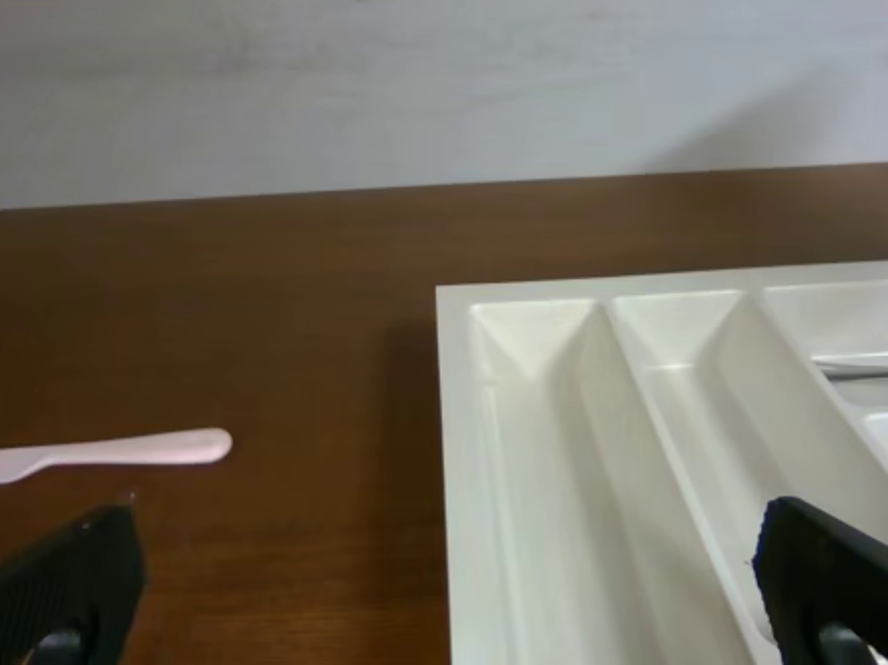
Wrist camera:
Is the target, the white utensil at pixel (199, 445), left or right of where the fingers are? left
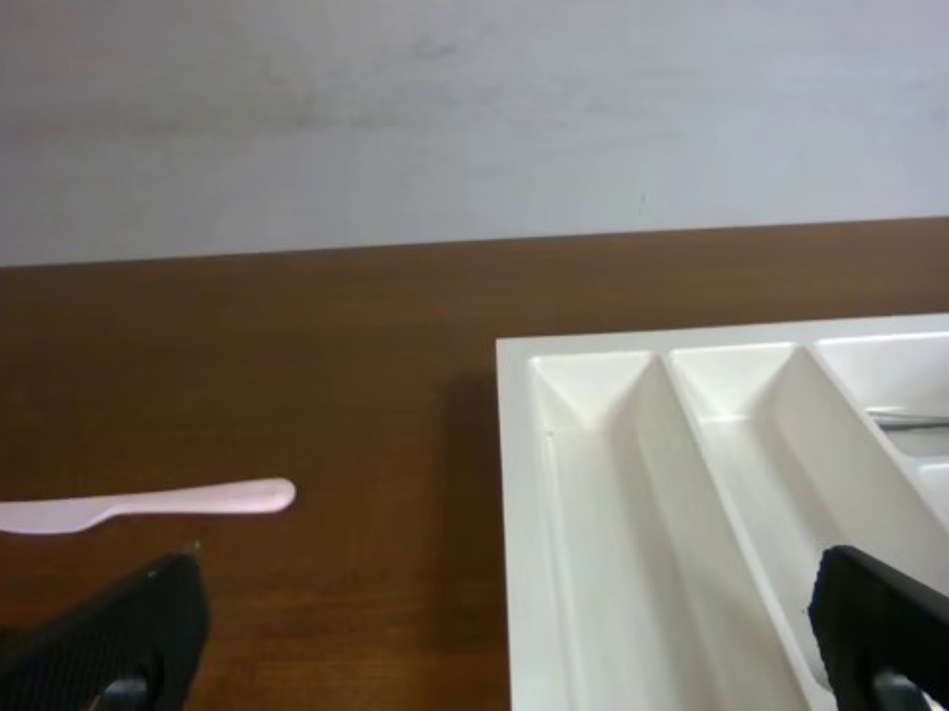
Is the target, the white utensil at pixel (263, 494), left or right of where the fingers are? left
